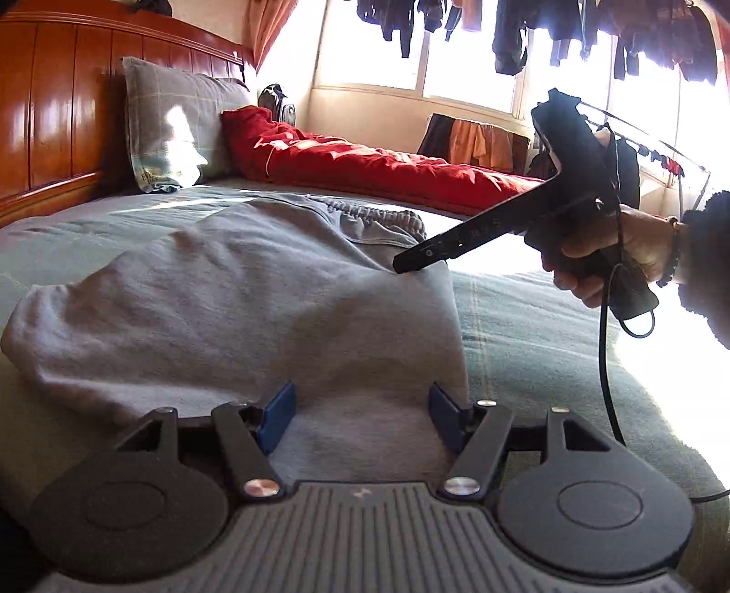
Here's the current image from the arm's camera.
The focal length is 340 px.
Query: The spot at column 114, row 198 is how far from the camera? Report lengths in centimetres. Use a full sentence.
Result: Measured from the camera, the spot at column 114, row 198 is 57.1 cm away.
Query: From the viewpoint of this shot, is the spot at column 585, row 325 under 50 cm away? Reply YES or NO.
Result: YES
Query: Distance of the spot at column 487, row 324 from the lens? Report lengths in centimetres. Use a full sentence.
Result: From where the picture was taken, the spot at column 487, row 324 is about 27.2 cm away.
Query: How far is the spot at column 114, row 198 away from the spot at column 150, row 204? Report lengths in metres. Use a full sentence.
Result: The segment joining the spot at column 114, row 198 and the spot at column 150, row 204 has a length of 0.178 m.
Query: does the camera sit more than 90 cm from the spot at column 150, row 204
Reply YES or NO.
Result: NO
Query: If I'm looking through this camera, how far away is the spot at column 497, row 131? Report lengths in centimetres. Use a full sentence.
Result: From the lens, the spot at column 497, row 131 is about 158.7 cm away.
